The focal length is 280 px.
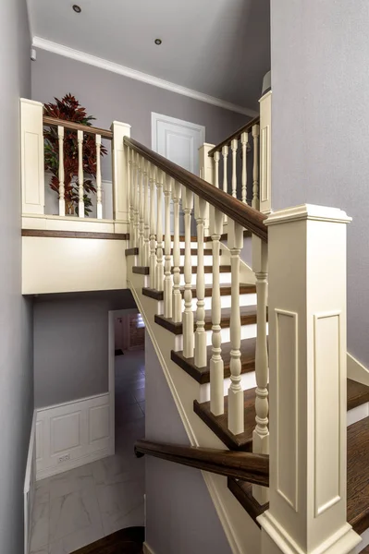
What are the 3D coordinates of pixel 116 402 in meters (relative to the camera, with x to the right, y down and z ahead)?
(-1.20, 2.19, 4.94)

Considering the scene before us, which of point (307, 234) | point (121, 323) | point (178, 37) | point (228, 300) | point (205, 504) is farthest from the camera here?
point (121, 323)

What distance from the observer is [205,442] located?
1.23 m

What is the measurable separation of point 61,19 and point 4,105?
2.39 metres

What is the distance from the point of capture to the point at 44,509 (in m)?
2.71

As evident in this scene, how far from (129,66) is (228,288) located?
10.2 feet

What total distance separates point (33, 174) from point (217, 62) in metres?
2.65

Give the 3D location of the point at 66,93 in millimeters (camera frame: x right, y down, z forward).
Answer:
(-1280, -1986, 3059)

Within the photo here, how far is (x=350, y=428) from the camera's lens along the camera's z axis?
1195mm

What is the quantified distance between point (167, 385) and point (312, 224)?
1.34m

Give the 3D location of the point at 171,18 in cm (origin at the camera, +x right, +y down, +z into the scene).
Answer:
(-13, -250, 273)

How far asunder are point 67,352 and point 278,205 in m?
2.70

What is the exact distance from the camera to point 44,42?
293 cm

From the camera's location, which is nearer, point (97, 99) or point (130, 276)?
point (130, 276)

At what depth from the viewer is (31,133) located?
191 cm

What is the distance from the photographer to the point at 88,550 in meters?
2.30

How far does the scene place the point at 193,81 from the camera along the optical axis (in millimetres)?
3611

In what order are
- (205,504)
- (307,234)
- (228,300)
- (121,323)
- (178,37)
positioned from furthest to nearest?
(121,323)
(178,37)
(228,300)
(205,504)
(307,234)

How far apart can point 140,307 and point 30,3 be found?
2.93 meters

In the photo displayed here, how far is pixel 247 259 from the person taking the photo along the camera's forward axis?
244cm

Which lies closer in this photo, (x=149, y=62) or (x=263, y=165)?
(x=263, y=165)

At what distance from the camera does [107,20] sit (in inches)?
108

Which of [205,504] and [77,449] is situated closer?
[205,504]
